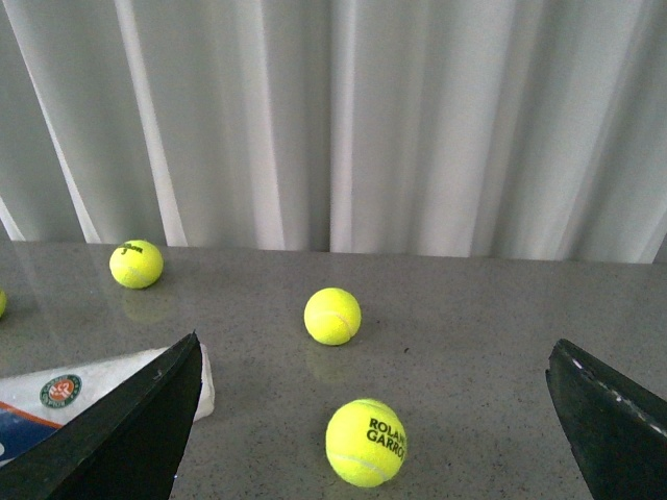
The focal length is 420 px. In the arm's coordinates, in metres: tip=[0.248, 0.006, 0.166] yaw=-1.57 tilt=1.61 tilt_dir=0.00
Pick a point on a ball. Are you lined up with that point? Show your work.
Ball: at (367, 442)
Going straight down, the gripper lands: below the picture
Offset right in the picture ≈ 0.012 m
Offset up in the picture ≈ 0.138 m
Picture right, in the arm's axes = (cos(yaw), sin(yaw)) = (cos(-1.57), sin(-1.57)) = (0.001, -1.000)
Picture up, in the arm's axes = (-sin(yaw), cos(yaw)) = (1.000, 0.001)
Move = offset right · picture right + offset up · picture up = 0.012 · (0.001, -1.000) + 0.138 · (1.000, 0.001) = (0.138, -0.012) m
New position = tip + move = (0.248, 0.006) + (0.138, -0.012) = (0.386, -0.006) m
Length of the move = √(0.138² + (-0.012)²) = 0.139 m
Lined up (within 0.02 m)? 0.139 ≥ 0.02, so no
